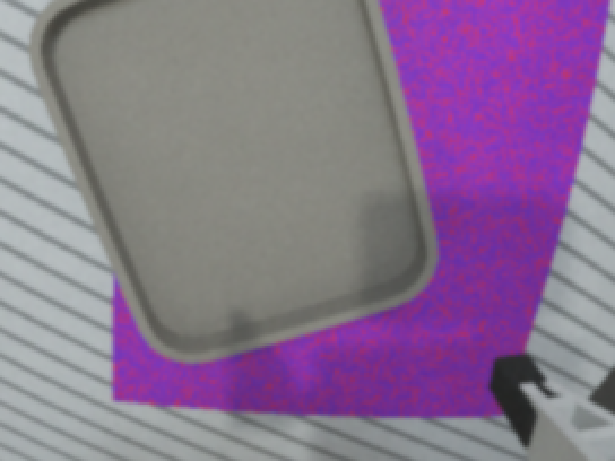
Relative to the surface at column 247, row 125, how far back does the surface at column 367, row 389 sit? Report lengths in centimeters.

about 7.2 cm

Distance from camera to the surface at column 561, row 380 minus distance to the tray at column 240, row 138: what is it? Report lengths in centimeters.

about 9.0 cm

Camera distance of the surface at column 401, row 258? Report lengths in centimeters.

about 34.9 cm

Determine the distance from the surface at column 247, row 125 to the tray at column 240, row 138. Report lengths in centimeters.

about 0.7 cm

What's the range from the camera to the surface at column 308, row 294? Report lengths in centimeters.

about 35.1 cm

